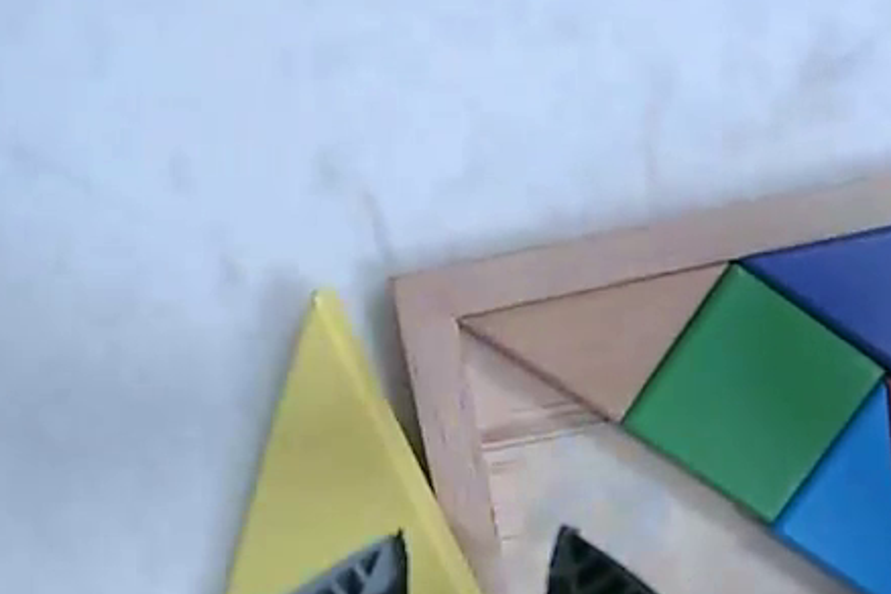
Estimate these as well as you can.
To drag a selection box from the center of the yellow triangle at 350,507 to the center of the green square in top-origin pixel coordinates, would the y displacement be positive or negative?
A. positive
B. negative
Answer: B
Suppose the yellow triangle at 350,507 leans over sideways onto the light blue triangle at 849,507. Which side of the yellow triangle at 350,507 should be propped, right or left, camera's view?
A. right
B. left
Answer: A
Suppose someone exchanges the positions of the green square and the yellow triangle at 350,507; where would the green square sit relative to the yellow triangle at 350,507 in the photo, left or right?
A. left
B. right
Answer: A
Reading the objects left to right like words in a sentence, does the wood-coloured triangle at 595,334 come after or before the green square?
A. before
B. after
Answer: A
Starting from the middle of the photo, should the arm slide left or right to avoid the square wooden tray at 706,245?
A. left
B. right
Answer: A
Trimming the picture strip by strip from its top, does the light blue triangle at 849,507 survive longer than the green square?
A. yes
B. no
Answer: A
